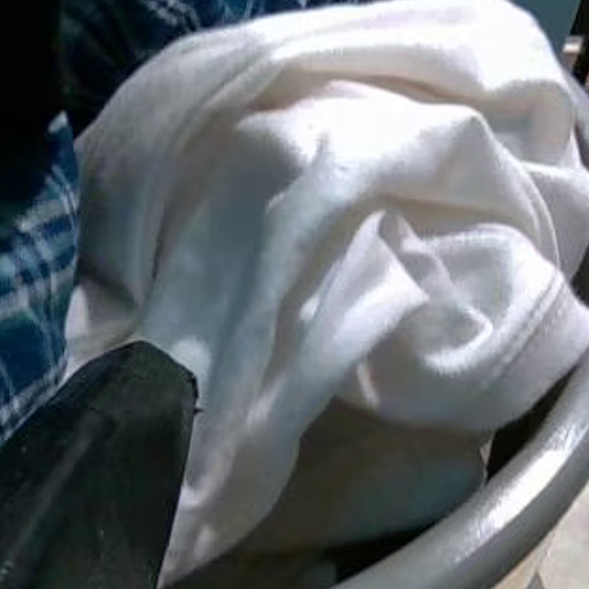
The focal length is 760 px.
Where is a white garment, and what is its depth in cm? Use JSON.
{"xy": [375, 191], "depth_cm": 13.4}
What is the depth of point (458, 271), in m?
0.143
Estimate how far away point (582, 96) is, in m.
0.245
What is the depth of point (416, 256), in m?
0.140
